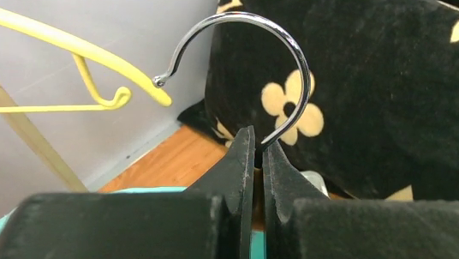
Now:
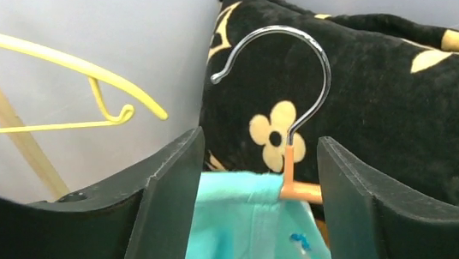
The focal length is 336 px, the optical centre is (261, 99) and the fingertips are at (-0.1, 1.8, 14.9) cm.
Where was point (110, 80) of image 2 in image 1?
[99, 57]
